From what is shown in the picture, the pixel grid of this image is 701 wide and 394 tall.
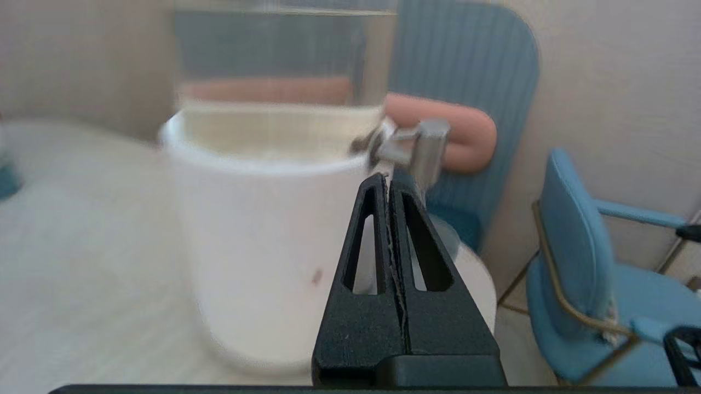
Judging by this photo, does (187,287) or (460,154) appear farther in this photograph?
(460,154)

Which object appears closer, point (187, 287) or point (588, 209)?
point (187, 287)

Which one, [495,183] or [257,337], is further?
[495,183]

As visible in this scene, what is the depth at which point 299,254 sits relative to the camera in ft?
1.047

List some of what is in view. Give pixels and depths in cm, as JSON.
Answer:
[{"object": "blue chair", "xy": [591, 273], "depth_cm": 70.8}, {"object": "tap", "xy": [421, 146], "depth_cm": 30.3}]

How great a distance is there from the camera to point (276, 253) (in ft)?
1.046

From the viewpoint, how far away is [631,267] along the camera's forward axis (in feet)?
3.860

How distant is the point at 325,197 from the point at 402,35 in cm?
99.9

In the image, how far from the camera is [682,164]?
1084 millimetres

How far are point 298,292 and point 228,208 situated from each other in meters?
0.105

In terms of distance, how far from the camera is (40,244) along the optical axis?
583 mm

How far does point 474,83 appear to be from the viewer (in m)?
1.137

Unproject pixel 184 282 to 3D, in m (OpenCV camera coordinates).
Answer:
(-0.245, 0.116, 0.518)

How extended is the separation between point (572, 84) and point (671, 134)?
1.072ft

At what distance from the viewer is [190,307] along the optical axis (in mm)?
478

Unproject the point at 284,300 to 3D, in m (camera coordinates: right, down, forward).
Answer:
(-0.066, 0.095, 0.346)

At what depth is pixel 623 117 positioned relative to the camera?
42.16 inches

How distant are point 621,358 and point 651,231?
634mm
